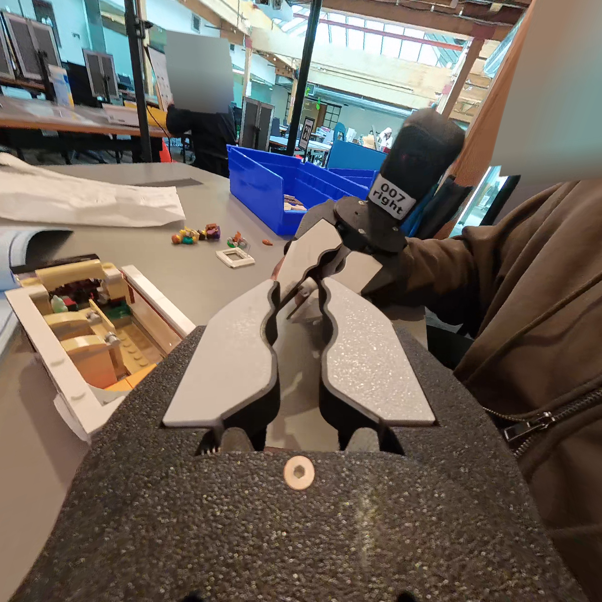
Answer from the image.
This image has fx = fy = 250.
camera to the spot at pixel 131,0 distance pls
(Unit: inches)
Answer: 21.8 inches
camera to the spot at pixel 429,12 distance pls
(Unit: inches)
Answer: 160.5 inches
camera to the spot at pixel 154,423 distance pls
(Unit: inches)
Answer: 2.4 inches
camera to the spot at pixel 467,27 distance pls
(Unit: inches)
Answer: 157.4 inches
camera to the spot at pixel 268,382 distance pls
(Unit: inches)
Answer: 2.9 inches
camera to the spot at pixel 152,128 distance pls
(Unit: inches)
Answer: 73.4 inches
